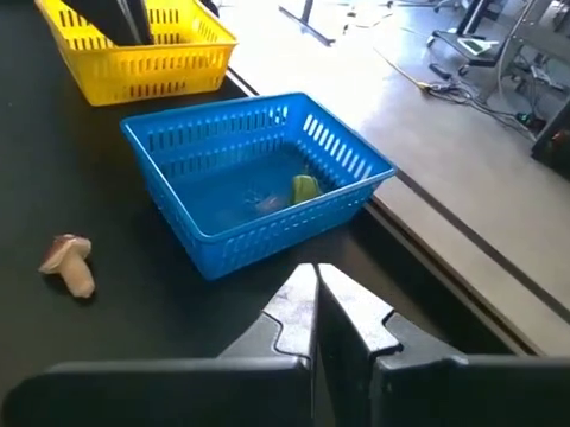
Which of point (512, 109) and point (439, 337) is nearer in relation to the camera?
point (439, 337)

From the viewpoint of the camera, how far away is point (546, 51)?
255.9cm

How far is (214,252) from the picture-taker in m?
0.203

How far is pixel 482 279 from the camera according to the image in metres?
1.582

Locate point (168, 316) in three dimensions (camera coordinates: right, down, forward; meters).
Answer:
(-0.066, 0.058, 0.217)

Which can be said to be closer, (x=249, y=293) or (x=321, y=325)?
(x=321, y=325)

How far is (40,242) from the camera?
23.2 cm

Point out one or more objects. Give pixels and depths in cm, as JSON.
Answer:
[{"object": "blue basket", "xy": [253, 178], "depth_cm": 30.9}]

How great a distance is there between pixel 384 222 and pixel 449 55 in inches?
149.96

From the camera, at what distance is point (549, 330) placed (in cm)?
146.1

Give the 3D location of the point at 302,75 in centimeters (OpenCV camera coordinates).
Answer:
(11.6, -93.0, 259.9)

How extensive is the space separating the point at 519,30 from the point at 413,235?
316.4cm

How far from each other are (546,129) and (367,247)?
2.750 m

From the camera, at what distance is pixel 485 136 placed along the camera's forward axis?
252.7 cm

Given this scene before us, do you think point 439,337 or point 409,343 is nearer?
point 409,343

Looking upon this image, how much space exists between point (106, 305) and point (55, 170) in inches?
4.81

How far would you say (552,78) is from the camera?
279.0 cm

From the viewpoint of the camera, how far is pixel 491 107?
290.4 cm
